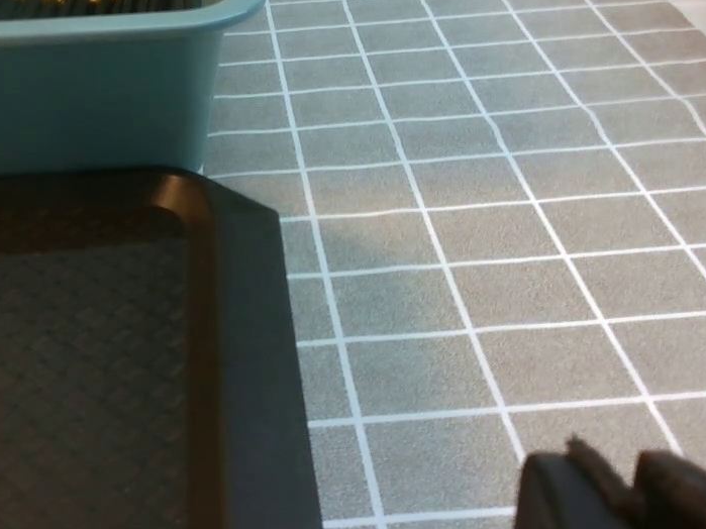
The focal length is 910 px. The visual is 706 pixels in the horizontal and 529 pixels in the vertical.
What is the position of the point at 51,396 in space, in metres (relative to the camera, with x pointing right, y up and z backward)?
(-0.102, -0.045, -0.301)

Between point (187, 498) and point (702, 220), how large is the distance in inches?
9.59

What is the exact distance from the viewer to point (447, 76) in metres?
0.49

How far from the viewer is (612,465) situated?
0.945 ft

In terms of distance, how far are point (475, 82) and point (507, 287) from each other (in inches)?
6.61

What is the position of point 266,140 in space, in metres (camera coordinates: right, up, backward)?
(-0.042, 0.060, -0.442)

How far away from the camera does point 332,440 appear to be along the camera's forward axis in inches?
11.56

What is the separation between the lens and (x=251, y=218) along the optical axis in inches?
13.79

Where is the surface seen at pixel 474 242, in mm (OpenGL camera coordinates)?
(49, 9, -379)

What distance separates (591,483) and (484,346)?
0.23 m

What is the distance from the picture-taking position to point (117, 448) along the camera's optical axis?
0.28 meters

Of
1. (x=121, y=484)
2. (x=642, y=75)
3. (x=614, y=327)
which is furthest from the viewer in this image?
(x=642, y=75)

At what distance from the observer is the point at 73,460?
279 millimetres

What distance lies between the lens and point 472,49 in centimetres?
52.0

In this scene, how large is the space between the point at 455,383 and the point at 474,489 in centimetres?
4.4

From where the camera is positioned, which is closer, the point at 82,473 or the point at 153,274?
the point at 82,473

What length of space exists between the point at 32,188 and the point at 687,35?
0.36 metres

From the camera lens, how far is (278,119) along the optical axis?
459mm

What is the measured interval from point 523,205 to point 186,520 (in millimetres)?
208

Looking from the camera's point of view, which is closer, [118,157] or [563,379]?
[563,379]

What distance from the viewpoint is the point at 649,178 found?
1.370 ft

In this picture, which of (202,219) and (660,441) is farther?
(202,219)

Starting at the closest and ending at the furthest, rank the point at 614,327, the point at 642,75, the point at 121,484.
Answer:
the point at 121,484
the point at 614,327
the point at 642,75
